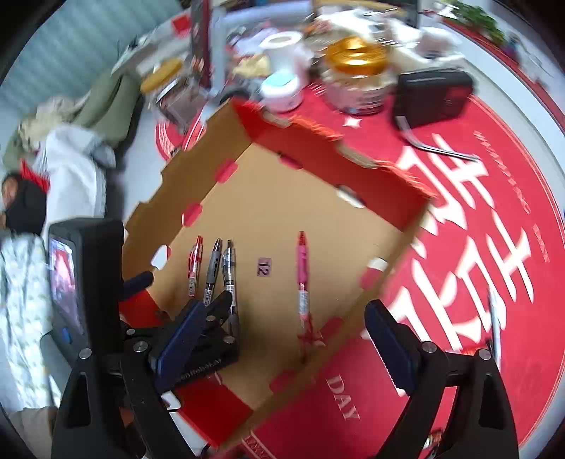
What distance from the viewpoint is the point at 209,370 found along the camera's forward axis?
0.402 ft

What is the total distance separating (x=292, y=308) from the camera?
226 millimetres

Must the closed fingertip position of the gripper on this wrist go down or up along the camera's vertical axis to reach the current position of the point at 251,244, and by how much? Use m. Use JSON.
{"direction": "up", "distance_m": 0.033}

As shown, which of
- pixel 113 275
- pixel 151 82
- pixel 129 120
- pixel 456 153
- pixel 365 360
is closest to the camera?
pixel 113 275

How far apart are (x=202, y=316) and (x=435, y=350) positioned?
0.354 feet

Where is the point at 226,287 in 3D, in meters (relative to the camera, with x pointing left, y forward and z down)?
(0.069, 0.245, 0.053)

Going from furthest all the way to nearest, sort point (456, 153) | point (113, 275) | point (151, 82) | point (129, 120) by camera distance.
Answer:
point (129, 120), point (151, 82), point (456, 153), point (113, 275)

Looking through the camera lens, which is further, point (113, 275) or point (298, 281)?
point (298, 281)

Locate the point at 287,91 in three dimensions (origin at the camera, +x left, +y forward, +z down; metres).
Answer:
(-0.004, 0.260, -0.215)

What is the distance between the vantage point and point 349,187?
0.224 meters

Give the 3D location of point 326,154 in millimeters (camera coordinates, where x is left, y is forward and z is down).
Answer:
(-40, 198, -85)

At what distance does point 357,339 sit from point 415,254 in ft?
0.371

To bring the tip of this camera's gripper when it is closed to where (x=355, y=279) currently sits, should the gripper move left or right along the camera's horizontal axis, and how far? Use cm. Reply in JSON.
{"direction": "right", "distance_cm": 7.3}

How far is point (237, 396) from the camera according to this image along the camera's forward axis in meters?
0.211

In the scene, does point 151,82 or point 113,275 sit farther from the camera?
point 151,82

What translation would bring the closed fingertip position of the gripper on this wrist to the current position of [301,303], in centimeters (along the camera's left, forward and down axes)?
(-1.6, 8.7, 2.7)

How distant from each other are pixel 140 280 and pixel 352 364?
0.808ft

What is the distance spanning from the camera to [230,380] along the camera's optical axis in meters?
0.218

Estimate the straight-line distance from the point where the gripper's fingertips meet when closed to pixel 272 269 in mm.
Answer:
113

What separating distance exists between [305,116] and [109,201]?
1.343m

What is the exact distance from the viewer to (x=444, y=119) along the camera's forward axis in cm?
23.5

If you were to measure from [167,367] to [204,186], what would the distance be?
25.2 cm

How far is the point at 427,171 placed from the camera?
230mm

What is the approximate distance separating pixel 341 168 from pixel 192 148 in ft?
0.558

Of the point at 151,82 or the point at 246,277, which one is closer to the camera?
the point at 246,277

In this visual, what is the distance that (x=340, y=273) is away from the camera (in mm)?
224

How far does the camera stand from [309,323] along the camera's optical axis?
21.7 cm
